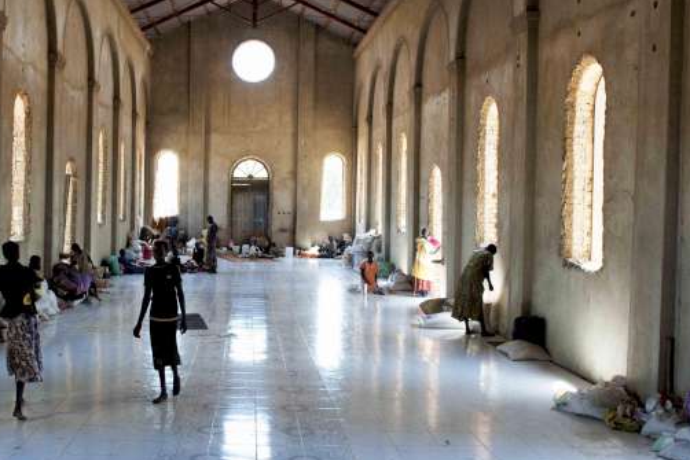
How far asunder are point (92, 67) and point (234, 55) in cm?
1282

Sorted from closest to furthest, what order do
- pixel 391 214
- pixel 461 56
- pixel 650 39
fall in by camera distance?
pixel 650 39 → pixel 461 56 → pixel 391 214

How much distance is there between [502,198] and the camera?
13.8 meters

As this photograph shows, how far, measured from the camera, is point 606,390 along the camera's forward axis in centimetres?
883

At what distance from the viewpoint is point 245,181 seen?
32049 millimetres

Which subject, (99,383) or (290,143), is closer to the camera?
(99,383)

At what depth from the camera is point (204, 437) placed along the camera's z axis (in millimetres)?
7471

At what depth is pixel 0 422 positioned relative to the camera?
7667 mm

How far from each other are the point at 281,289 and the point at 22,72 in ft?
29.1

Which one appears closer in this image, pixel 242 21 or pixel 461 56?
pixel 461 56

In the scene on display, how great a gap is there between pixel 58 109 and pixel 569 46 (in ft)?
32.0

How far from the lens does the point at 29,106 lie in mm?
14125

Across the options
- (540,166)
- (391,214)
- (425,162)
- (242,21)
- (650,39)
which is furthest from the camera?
(242,21)

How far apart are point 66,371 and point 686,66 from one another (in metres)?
7.75

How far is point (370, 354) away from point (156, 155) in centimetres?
2146

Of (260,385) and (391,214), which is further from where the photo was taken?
(391,214)

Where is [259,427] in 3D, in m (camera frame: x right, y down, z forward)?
(-0.83, 1.90, 7.89)

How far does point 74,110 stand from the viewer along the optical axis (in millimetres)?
17881

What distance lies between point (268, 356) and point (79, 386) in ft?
9.89

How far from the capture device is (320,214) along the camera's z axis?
32.4 metres

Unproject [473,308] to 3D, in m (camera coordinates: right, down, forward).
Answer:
(2.04, 1.26, 13.48)

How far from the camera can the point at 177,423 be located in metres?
7.91

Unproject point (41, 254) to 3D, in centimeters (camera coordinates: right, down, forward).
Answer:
(-584, 48, 1542)
